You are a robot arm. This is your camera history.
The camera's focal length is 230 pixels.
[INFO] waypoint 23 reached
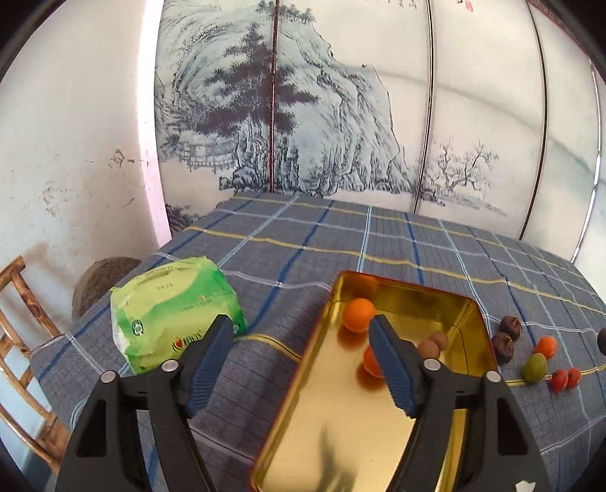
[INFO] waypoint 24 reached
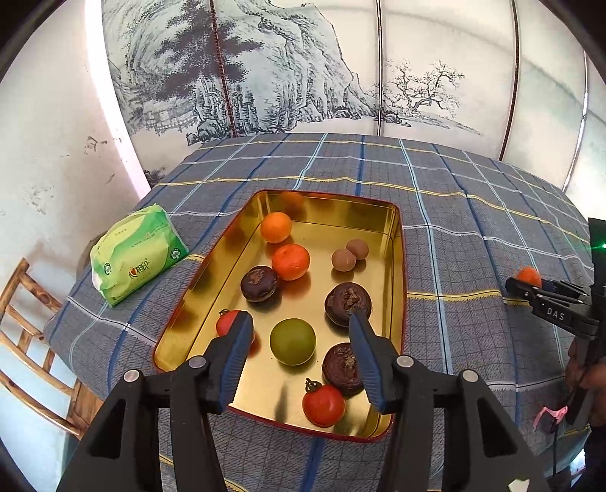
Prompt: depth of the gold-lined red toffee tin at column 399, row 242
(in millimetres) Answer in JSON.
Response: {"value_mm": 219}

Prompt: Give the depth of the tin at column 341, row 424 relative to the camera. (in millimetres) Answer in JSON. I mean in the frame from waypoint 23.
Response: {"value_mm": 156}

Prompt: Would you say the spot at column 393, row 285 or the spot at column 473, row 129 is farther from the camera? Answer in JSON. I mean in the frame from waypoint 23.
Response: {"value": "spot at column 473, row 129"}

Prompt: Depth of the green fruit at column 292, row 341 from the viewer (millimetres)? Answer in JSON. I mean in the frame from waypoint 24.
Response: {"value_mm": 167}

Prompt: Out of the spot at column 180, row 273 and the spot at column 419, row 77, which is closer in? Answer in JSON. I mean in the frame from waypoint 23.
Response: {"value": "spot at column 180, row 273"}

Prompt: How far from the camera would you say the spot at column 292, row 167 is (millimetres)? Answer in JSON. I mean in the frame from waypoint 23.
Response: {"value_mm": 724}

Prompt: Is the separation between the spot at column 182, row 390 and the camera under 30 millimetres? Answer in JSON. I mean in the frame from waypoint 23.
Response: {"value": false}

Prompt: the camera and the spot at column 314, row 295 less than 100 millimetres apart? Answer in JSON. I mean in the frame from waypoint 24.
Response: {"value": false}

